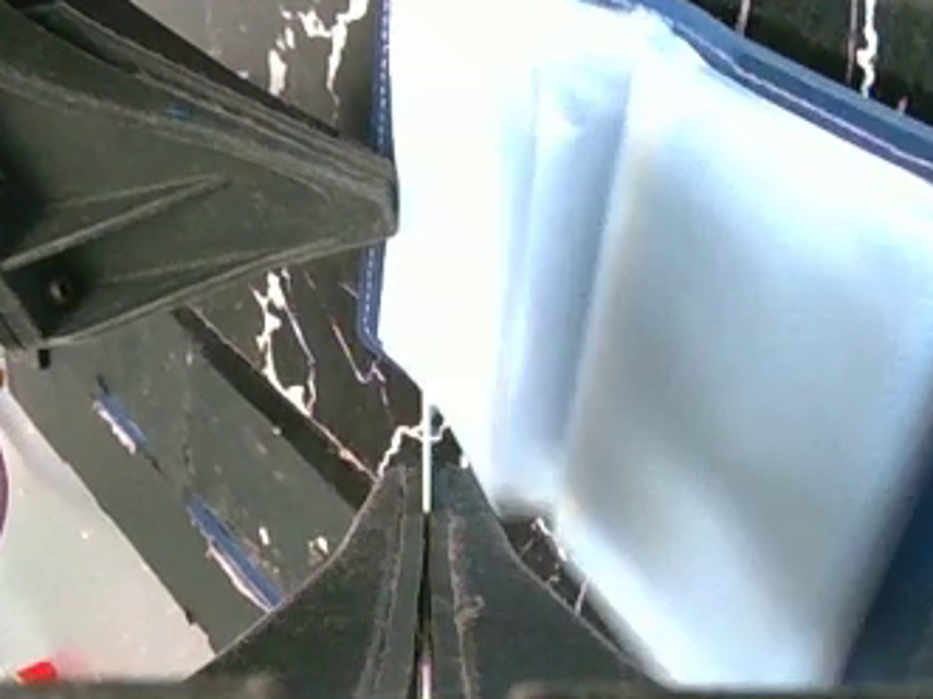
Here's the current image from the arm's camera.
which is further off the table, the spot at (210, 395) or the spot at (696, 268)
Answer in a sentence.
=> The spot at (696, 268) is higher.
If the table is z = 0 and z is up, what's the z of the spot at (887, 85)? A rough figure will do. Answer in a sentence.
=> Its height is 0 centimeters.
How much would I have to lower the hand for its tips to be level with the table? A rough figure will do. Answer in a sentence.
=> The tips are 6 centimeters up.
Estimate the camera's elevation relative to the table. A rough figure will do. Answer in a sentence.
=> The camera is at 15 centimeters.
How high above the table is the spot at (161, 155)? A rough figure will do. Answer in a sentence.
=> Its height is 5 centimeters.
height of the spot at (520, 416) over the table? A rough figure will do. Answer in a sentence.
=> Its height is 2 centimeters.
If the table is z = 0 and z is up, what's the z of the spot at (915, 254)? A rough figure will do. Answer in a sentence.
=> Its height is 4 centimeters.
